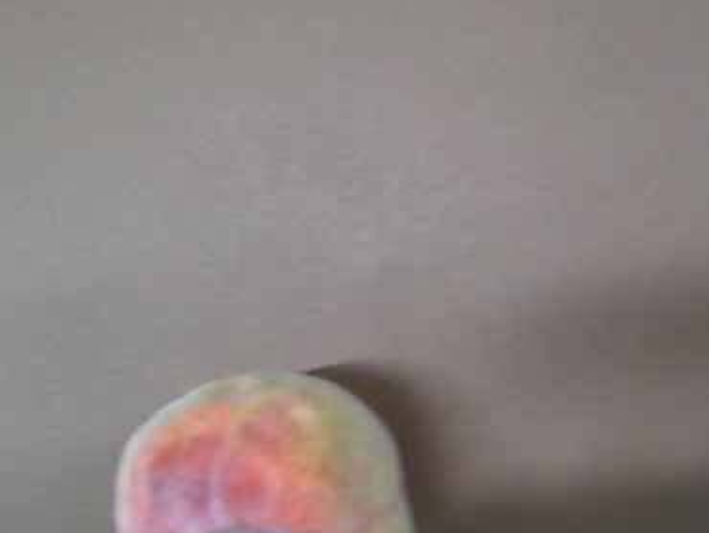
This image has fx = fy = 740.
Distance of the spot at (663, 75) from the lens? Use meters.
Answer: Depth: 0.198 m.
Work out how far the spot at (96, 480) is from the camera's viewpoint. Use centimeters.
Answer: I'd estimate 25.5 cm.
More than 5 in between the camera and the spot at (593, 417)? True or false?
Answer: true
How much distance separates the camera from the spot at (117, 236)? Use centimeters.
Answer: The spot at (117, 236) sits about 25.0 cm away.
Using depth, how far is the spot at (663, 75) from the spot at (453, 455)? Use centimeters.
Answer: I get 12.4 cm.
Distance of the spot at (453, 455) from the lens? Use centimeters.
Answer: Close to 21.7 cm.
